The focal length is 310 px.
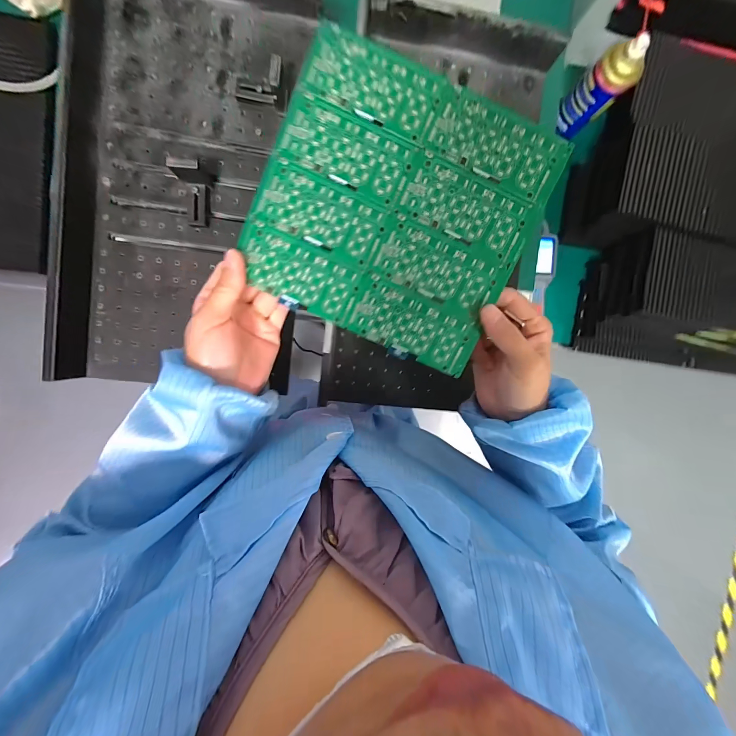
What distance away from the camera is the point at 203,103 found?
0.357 m

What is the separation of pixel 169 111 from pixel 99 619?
1.548 feet

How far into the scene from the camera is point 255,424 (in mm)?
285

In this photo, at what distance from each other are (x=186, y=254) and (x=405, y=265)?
0.935 feet

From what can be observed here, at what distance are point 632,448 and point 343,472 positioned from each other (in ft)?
6.595

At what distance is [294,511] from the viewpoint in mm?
194

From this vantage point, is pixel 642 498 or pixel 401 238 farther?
pixel 642 498

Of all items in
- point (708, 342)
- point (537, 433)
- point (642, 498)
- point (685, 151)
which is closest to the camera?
point (537, 433)

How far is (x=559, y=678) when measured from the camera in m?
0.155

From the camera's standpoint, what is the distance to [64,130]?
30.9 cm

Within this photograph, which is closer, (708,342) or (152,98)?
(152,98)

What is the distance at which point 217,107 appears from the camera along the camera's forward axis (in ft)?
1.178

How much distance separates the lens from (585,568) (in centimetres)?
23.8

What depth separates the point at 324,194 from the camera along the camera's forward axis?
236 mm

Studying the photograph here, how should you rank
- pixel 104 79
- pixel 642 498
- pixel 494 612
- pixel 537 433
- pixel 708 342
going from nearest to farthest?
pixel 494 612
pixel 537 433
pixel 104 79
pixel 708 342
pixel 642 498

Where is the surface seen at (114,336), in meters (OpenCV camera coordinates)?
(-0.302, -0.037, 0.373)

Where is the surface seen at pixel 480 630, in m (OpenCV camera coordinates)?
(0.058, 0.135, 0.161)

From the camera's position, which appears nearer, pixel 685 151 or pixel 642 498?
pixel 685 151

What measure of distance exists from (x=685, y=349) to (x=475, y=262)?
0.720m

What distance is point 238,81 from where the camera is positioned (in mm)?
350

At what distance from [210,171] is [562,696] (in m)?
0.520

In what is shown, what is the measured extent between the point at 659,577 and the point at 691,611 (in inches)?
5.74

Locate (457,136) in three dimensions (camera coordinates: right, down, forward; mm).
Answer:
(66, -171, 230)
